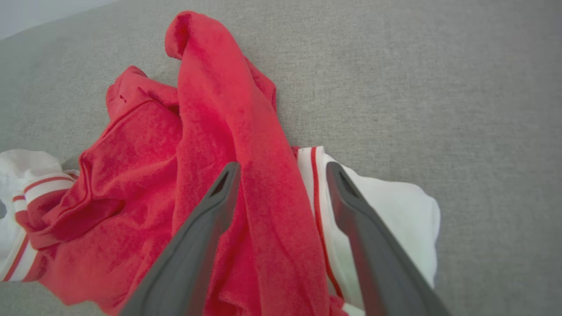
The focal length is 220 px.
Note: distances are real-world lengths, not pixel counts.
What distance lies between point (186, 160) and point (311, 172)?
0.08 meters

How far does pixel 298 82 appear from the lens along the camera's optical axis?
0.602 ft

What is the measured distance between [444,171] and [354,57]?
115 millimetres

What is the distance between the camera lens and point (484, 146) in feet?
0.47

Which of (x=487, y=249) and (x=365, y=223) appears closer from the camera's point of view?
(x=365, y=223)

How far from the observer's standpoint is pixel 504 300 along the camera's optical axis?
0.11 meters

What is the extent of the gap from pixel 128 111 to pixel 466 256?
239 mm

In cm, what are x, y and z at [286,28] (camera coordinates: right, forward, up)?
(0.7, 21.3, 12.7)

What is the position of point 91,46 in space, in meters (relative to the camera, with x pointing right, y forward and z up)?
(-0.250, 0.274, 0.145)

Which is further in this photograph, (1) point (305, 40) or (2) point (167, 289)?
(1) point (305, 40)

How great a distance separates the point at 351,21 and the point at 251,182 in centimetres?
18.7

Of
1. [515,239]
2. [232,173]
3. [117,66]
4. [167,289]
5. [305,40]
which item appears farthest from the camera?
[117,66]

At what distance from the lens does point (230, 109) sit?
0.440ft

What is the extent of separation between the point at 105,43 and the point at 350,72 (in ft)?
1.01

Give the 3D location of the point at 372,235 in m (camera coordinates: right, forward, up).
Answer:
(0.031, 0.070, -0.027)

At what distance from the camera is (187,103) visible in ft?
0.47

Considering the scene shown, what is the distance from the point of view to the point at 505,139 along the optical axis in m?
0.14

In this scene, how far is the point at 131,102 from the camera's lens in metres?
0.15

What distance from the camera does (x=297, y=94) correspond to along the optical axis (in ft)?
0.59

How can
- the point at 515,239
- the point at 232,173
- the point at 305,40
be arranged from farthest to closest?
the point at 305,40, the point at 515,239, the point at 232,173

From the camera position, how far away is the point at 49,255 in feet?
0.46

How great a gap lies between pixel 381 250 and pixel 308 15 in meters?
0.23

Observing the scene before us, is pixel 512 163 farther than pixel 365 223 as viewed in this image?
Yes
